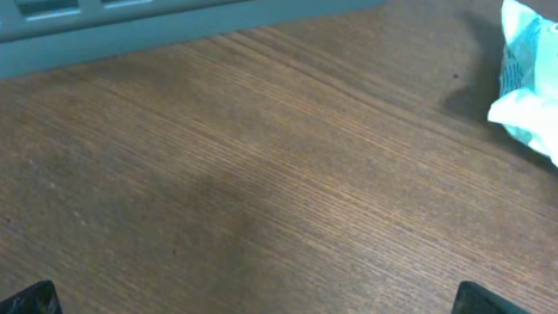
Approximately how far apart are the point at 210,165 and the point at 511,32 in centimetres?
23.1

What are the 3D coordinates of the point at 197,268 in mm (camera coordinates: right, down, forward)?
(-38, 52, 180)

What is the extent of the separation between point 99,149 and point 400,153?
0.565 ft

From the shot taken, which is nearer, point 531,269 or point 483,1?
point 531,269

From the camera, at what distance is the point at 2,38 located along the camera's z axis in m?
0.187

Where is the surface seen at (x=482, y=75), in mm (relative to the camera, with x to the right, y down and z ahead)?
(146, -59, 287)

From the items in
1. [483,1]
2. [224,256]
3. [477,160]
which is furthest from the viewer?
[483,1]

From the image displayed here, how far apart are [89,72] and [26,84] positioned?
0.112 feet

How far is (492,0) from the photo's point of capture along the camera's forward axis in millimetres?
341

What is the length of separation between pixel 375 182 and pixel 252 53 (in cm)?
11.5

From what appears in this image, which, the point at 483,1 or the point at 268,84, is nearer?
the point at 268,84

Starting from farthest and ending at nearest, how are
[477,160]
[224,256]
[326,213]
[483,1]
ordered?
[483,1], [477,160], [326,213], [224,256]

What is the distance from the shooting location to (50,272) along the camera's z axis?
0.166m

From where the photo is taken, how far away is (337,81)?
25.8 centimetres

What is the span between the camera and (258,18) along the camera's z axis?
0.860 feet

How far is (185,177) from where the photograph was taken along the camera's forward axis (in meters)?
0.202

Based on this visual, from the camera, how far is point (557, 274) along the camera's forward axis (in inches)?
8.45

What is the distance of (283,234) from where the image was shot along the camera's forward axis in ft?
0.644

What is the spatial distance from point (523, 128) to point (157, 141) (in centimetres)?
20.4

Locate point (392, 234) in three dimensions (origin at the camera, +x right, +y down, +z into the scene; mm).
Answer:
(60, 41, 208)

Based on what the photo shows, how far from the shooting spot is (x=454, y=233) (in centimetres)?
21.6

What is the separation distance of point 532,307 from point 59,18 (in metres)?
0.281

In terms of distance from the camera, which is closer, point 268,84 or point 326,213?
point 326,213
